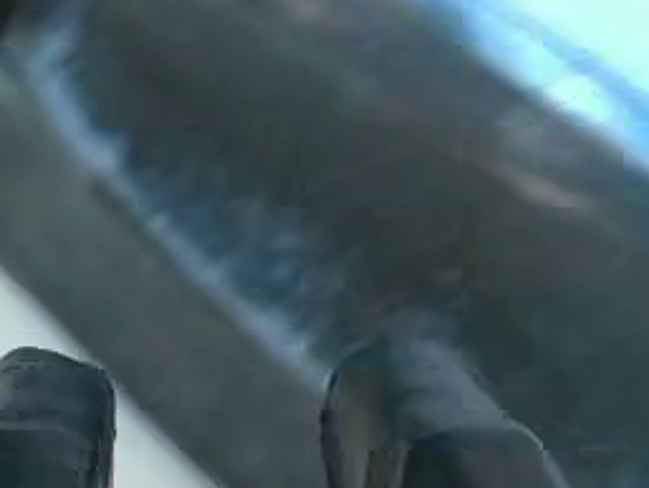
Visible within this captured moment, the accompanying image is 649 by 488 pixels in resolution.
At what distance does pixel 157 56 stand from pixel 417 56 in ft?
0.297

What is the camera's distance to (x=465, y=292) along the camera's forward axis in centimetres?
32.0

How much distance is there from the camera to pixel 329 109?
1.105 ft

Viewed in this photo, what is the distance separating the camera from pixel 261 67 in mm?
345

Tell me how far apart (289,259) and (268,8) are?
8.3 centimetres

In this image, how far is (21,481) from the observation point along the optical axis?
65 mm

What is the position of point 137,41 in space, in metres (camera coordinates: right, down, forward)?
(-0.066, -0.071, 0.359)

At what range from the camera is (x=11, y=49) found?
371mm

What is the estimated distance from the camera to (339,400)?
98mm

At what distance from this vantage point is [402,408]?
0.083m

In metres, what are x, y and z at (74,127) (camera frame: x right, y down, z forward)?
(-0.090, -0.042, 0.362)

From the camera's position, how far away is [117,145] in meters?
0.358

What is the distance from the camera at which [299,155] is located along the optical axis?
0.340 metres

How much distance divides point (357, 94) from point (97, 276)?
0.110 m

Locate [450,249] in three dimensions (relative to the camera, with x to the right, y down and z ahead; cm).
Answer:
(3.7, 0.2, 32.2)
